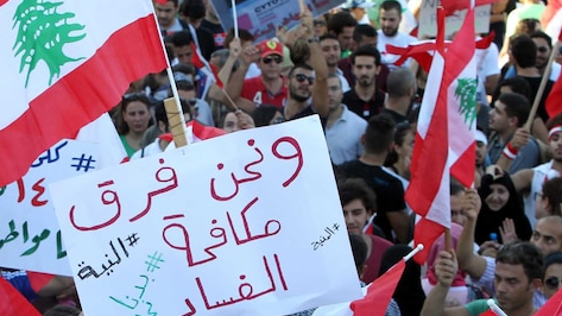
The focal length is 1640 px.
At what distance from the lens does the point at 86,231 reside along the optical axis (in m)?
5.81

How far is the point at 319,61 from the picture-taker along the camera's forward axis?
12243 millimetres

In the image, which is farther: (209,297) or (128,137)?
(128,137)

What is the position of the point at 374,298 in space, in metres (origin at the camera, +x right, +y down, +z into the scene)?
(0.38, 0.57, 6.68)

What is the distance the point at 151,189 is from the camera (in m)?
5.86

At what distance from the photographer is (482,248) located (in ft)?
32.4

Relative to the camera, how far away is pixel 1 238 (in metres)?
8.13

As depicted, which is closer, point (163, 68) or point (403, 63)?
point (163, 68)

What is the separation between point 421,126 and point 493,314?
261cm

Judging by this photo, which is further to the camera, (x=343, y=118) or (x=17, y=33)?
(x=343, y=118)

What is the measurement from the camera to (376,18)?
1629 cm

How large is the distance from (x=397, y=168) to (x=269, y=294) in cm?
519

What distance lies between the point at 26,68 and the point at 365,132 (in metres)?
4.78

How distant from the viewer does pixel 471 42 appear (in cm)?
892

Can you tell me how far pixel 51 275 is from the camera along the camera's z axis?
8583 millimetres

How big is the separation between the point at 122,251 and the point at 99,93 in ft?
2.57

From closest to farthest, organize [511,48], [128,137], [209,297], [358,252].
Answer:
1. [209,297]
2. [358,252]
3. [128,137]
4. [511,48]

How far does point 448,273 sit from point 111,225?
2761 mm

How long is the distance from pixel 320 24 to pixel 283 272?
30.2ft

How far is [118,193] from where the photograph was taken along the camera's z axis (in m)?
5.84

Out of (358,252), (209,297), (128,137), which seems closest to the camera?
(209,297)

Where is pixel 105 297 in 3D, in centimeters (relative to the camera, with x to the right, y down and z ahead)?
(-62, 49, 580)

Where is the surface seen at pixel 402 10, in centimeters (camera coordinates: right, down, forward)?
(112, -137, 1526)
